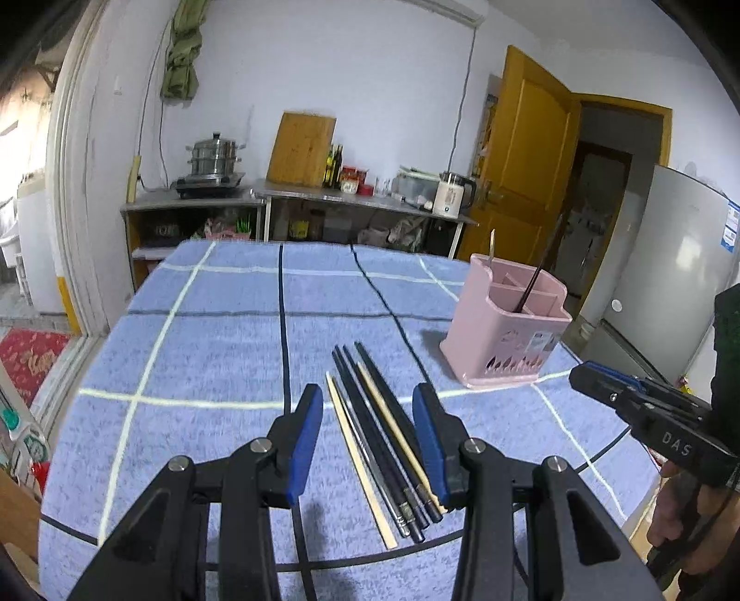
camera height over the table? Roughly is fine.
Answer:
It's 22 centimetres up.
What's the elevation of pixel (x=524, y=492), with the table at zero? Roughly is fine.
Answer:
Its height is 16 centimetres.
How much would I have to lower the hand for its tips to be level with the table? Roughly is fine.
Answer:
I'd estimate 12 centimetres.
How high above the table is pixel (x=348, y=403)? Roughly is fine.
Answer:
It's 0 centimetres up.
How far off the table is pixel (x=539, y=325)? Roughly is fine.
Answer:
It's 10 centimetres up.
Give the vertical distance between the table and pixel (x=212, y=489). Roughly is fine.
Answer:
It's 14 centimetres up.
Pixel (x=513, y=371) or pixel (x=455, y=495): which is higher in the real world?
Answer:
Pixel (x=455, y=495) is higher.
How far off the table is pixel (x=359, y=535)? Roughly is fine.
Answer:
It's 0 centimetres up.
